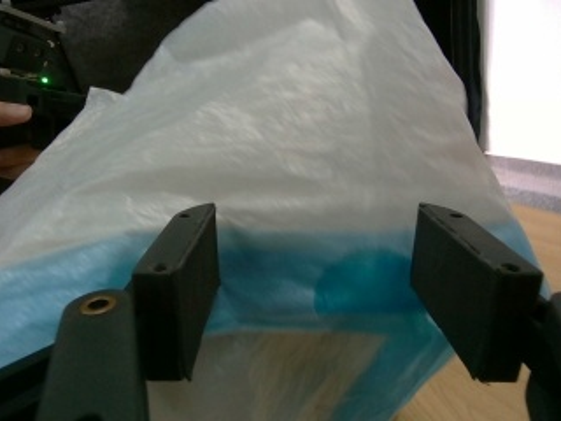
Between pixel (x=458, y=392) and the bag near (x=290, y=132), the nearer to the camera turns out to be the bag near (x=290, y=132).
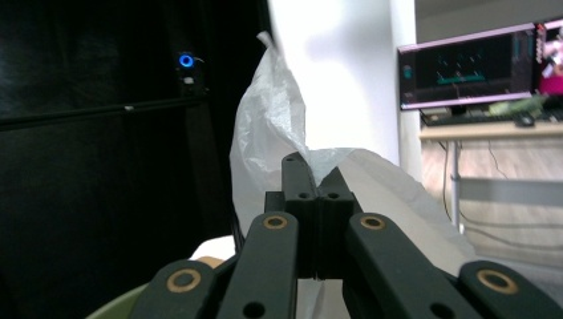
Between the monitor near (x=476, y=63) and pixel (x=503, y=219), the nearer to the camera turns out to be the monitor near (x=476, y=63).
